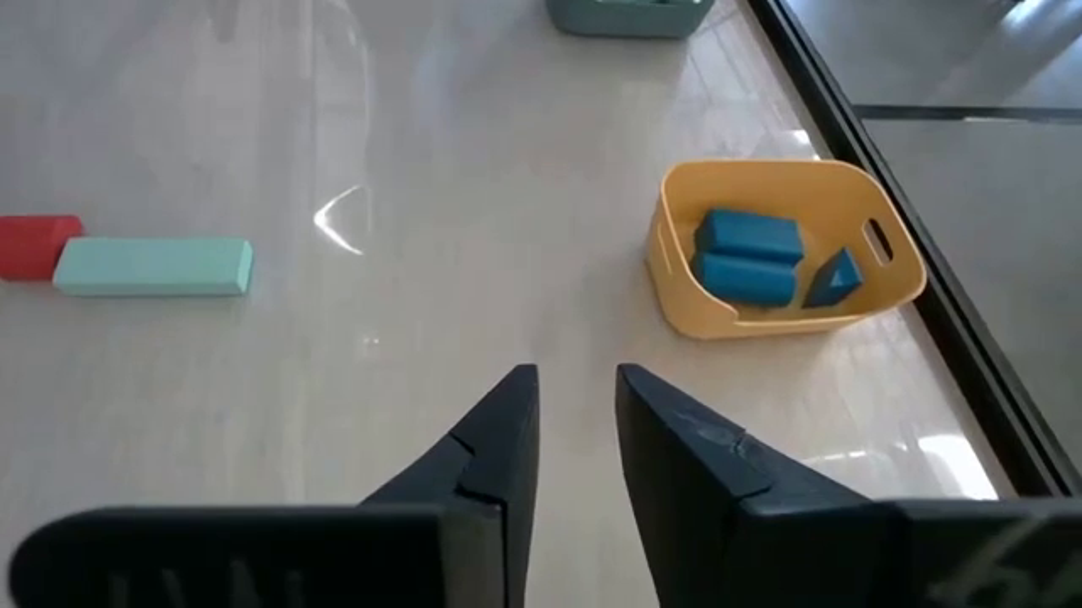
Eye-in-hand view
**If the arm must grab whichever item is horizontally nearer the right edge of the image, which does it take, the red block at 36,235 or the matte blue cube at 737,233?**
the matte blue cube

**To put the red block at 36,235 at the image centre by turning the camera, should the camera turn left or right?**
left

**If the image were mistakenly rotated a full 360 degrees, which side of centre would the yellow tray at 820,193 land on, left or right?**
right

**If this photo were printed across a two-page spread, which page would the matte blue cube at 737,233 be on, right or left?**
right

